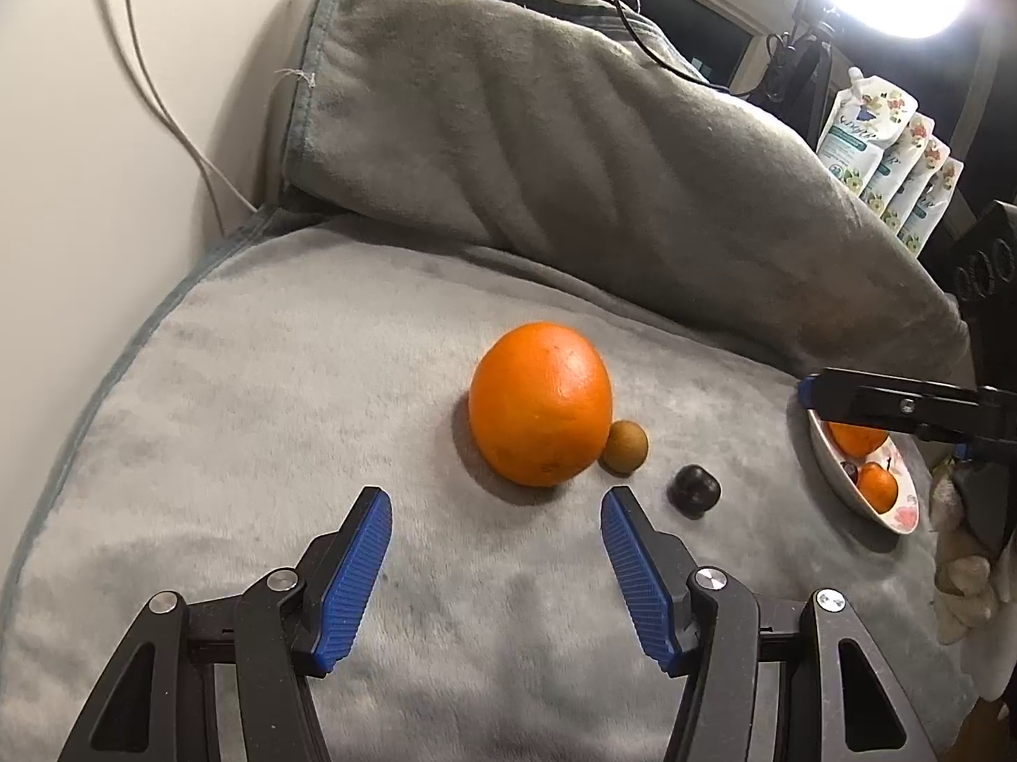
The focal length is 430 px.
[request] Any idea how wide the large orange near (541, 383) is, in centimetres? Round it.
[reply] About 6 centimetres.
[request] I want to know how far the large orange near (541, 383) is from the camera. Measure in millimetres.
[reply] 165 millimetres or so.
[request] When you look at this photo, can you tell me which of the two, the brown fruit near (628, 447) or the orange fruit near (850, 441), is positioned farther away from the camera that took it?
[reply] The orange fruit is the farther one.
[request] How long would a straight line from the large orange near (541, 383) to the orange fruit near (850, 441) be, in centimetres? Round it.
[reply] roughly 30 centimetres
